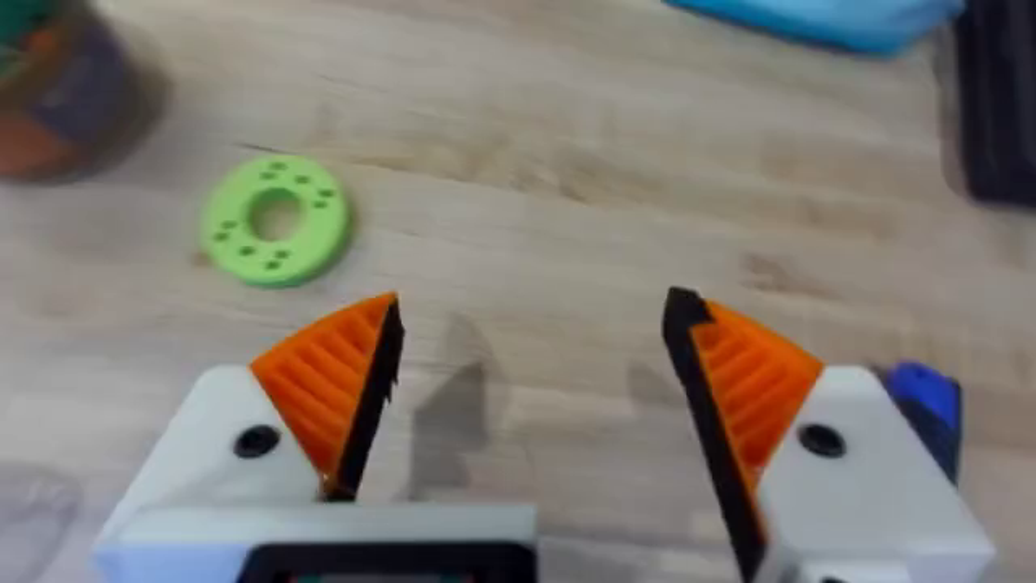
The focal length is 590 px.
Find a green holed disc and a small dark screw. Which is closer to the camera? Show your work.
Green holed disc: at (271, 261), depth ≈ 37.1 cm
Small dark screw: at (256, 442), depth ≈ 14.3 cm
Compare the depths: 14.3 < 37.1
Closer: small dark screw
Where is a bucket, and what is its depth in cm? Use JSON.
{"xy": [70, 81], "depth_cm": 33.9}
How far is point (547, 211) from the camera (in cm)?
42.1
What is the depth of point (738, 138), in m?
0.454
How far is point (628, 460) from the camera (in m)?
0.376
